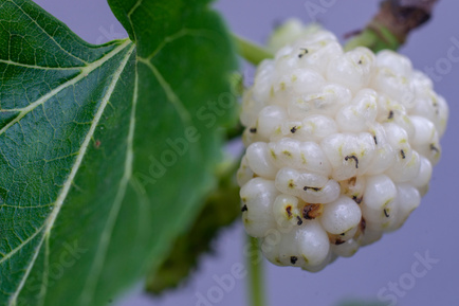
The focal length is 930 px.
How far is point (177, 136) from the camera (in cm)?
4.9
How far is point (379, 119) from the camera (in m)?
0.06
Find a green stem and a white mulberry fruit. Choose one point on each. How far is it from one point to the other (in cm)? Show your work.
Green stem: at (252, 51), depth ≈ 7.2 cm
White mulberry fruit: at (334, 147), depth ≈ 5.7 cm
Gap across the image ≈ 0.8 cm
Depth gap = 7.2 - 5.7 = 1.5 cm
Straight-line distance = sqrt(gap across the image^2 + depth gap^2) = sqrt(0.8^2 + 1.5^2) = 1.7 cm
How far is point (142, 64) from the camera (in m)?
0.05
